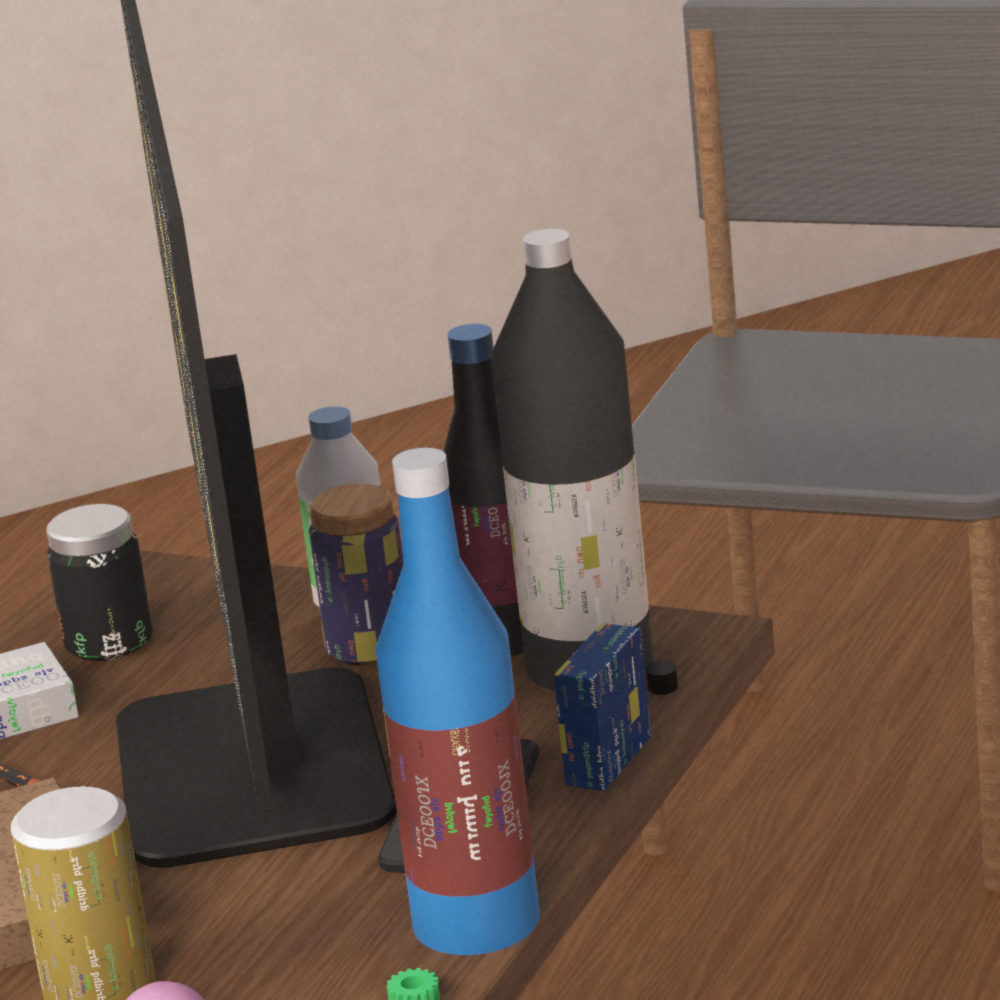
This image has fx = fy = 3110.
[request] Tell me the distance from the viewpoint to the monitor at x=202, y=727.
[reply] Roughly 2.08 metres
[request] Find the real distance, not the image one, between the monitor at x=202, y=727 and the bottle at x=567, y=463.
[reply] Roughly 0.31 metres
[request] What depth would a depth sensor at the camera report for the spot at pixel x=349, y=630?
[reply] Roughly 2.15 metres
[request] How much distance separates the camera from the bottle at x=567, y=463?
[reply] Roughly 2.02 metres
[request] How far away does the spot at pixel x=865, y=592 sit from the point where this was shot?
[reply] Roughly 3.94 metres
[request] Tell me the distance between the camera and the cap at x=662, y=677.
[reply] Roughly 2.07 metres
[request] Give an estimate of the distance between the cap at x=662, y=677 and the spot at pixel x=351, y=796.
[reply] Roughly 0.24 metres
